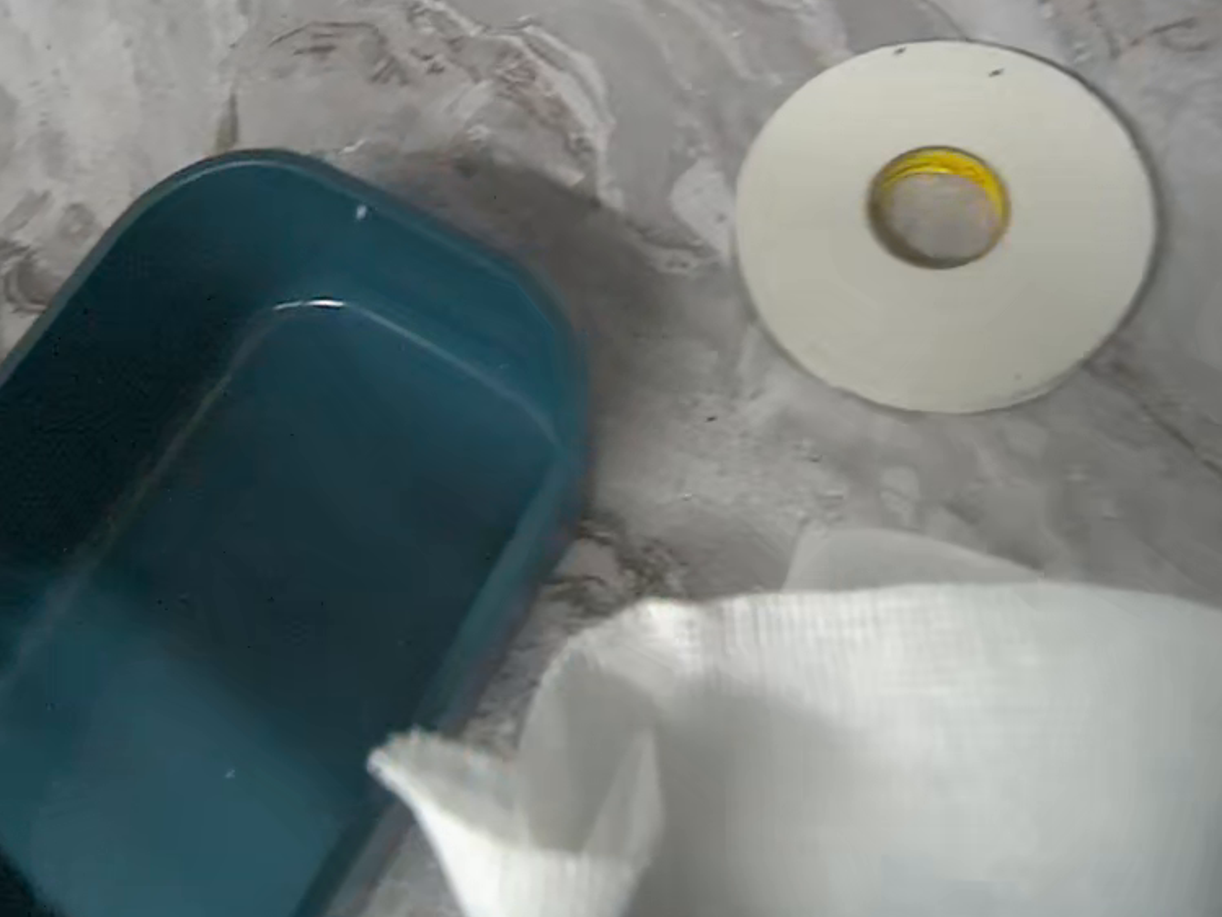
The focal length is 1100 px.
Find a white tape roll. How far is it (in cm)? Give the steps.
Location: (940, 183)
Opposite edges: (736, 227), (1155, 227)
Span in pixels = 1155 - 736 = 419 px
True span ≈ 12.3 cm
Distance = focal length · true span / span in pixels = 1100 · 12.3 / 419 = 32.3 cm
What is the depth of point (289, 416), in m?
0.36
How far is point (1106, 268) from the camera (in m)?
0.32
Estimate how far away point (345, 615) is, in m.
0.33
